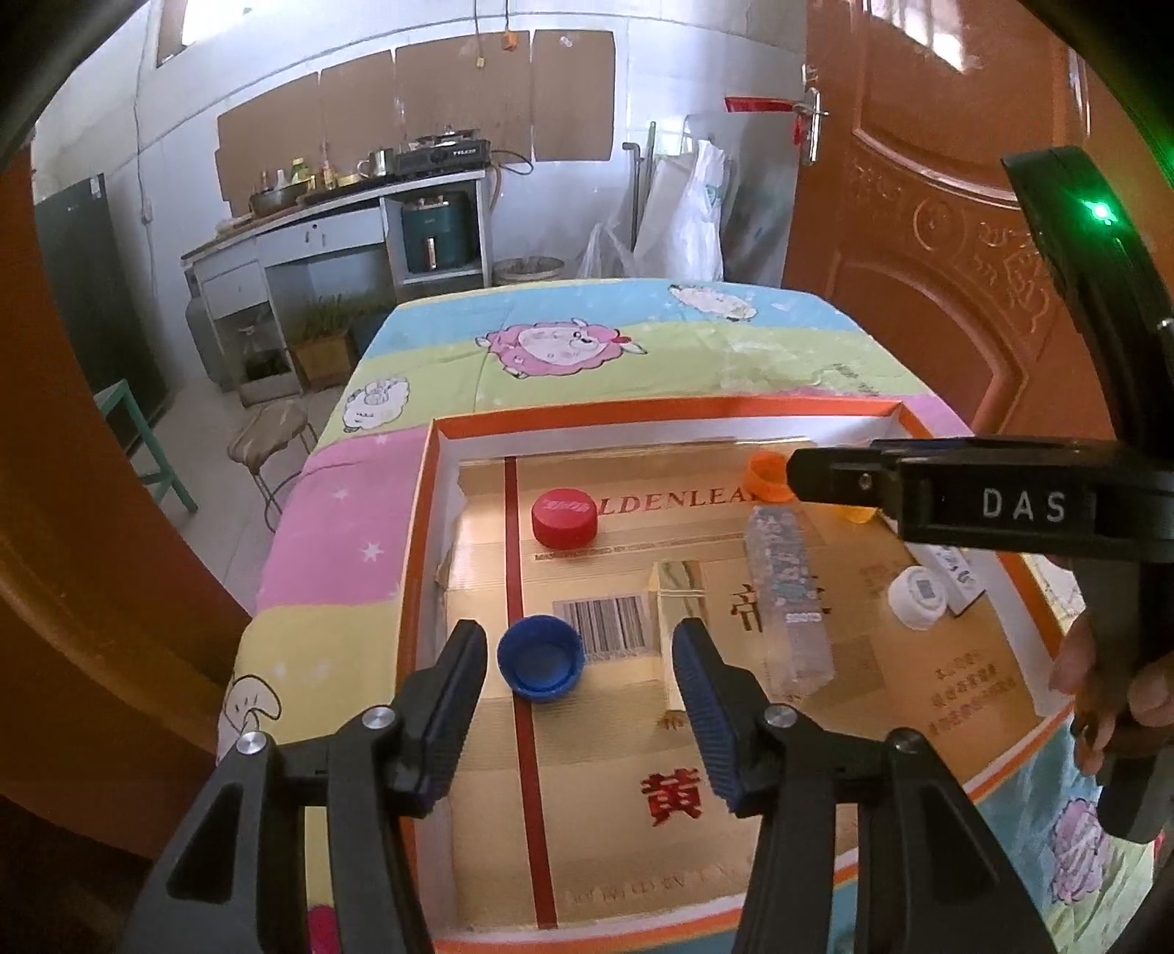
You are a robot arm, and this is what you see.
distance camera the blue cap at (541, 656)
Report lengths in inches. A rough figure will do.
6
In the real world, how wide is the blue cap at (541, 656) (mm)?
31
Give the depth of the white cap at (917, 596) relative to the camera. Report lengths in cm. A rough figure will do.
16
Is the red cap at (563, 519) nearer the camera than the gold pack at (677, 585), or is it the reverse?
gold pack
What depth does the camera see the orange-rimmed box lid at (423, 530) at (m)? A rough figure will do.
0.18
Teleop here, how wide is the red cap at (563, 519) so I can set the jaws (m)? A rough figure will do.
0.03
